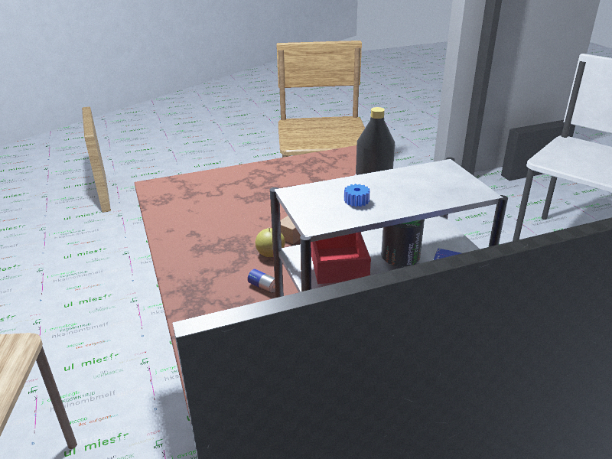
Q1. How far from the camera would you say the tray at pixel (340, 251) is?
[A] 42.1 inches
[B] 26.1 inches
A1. [A]

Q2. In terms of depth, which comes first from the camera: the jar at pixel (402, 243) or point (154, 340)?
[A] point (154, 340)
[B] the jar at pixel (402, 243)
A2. [B]

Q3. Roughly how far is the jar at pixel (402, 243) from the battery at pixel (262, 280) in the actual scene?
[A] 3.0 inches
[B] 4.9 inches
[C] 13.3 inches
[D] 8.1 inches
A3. [C]

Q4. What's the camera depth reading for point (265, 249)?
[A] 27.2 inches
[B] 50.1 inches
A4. [B]

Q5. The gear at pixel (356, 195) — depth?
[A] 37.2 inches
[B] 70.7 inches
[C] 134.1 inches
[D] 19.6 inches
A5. [A]

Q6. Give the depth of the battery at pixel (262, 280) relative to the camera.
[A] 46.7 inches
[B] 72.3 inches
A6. [A]

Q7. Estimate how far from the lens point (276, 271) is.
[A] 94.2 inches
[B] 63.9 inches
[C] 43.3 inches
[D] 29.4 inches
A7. [C]

